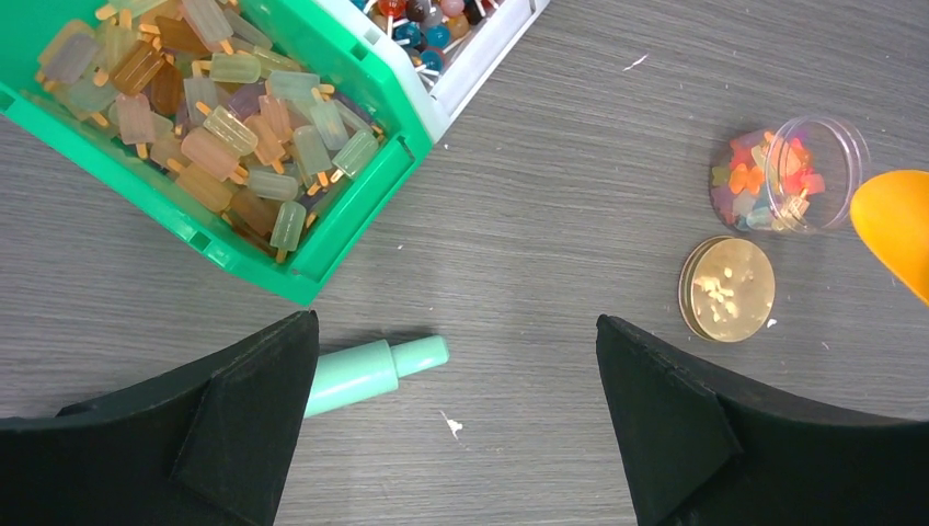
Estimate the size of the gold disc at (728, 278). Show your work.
True size ≈ 8.0 cm
Edge pixels: (718, 340), (735, 238)
Size in the image = √((735 - 718)² + (340 - 238)²) = 103 px
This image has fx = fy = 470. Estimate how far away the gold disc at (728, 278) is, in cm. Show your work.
Distance from the camera = focal length · true size / size in the image = 470 · 8.0 / 103 = 36.5 cm
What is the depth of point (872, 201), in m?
0.315
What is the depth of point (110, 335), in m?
0.266
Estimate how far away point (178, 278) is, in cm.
27.4
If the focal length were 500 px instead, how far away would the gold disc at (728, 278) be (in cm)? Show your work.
Distance from the camera = focal length · true size / size in the image = 500 · 8.0 / 103 = 38.8 cm
